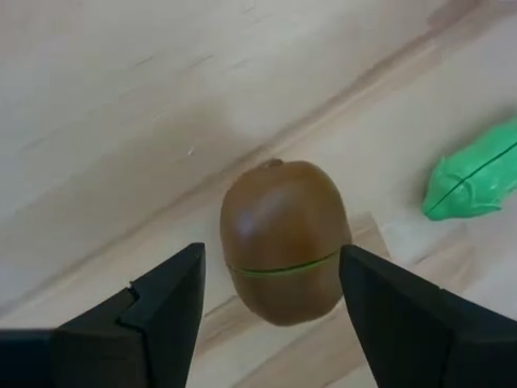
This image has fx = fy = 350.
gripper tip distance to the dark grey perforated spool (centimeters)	Not in this picture.
